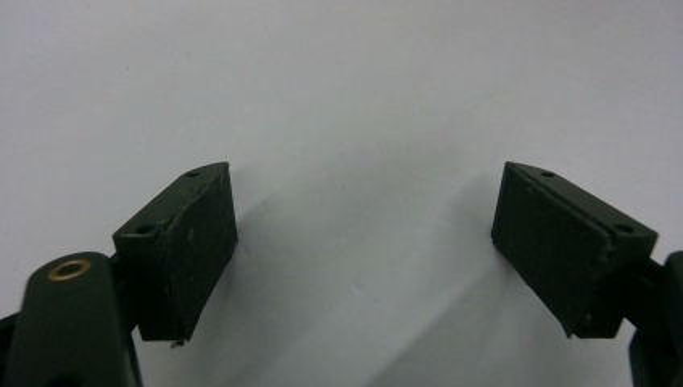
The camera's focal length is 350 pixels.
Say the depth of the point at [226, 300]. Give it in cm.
about 12.3cm
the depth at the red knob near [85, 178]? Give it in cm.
no red knob in this image
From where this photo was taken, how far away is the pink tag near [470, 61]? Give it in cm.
no pink tag in this image
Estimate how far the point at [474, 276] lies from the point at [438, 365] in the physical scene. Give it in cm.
about 3.2cm
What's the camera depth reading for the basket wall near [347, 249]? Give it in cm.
basket wall not visible
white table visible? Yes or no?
yes
